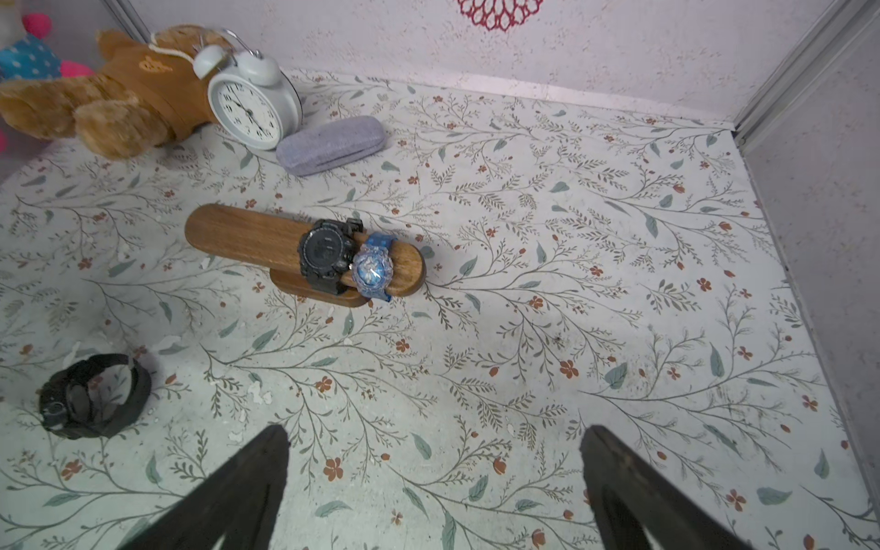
Seen in this image, does the gripper lie left or right of the wooden stand near (x=236, y=233)?
Answer:
right
Looking at this image, would you say the blue watch near (x=371, y=264) sits within 10 centimetres of the gripper's fingertips in a direct line?
Answer:
no
In the camera image, which side of the gripper is the chunky black watch near (x=328, y=247) on: left or right?
Answer:
left
